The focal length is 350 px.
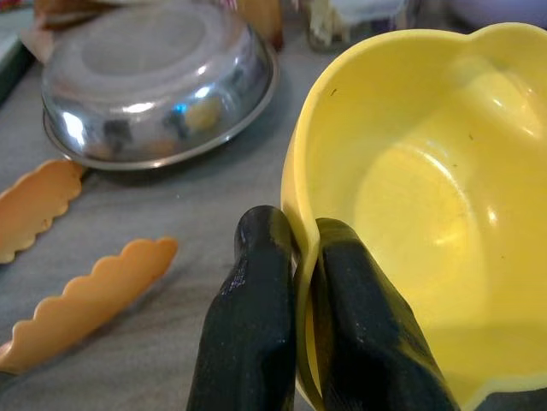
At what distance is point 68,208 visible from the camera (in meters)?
0.23

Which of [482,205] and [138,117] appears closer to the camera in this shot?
[482,205]

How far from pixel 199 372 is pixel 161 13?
0.27 m

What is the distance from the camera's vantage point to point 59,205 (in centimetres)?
21.6

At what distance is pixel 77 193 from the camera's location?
22.9cm

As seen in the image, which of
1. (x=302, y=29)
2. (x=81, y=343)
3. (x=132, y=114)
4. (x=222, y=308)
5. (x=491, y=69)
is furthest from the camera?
(x=302, y=29)

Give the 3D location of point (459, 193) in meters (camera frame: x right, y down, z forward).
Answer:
(0.082, -0.005, 0.156)

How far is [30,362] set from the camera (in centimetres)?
15.2

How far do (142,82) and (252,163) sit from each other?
0.09 m

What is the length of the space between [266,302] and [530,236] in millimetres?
135

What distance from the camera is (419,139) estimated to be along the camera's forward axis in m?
0.16

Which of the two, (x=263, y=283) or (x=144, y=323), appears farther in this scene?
(x=144, y=323)

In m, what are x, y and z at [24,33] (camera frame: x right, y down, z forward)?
(-0.279, -0.189, 0.384)

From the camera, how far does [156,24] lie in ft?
0.82

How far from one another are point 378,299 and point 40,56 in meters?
0.40

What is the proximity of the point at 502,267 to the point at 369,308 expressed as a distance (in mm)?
114

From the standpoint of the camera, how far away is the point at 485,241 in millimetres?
150

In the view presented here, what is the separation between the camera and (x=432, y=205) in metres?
0.15

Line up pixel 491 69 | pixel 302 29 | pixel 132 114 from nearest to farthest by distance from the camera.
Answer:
pixel 491 69
pixel 132 114
pixel 302 29

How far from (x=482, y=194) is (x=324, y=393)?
123 mm

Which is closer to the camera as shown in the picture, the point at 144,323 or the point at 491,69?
the point at 491,69

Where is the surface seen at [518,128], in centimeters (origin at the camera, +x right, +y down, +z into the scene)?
(10.0, -3.2, 14.3)

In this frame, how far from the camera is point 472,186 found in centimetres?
15.5
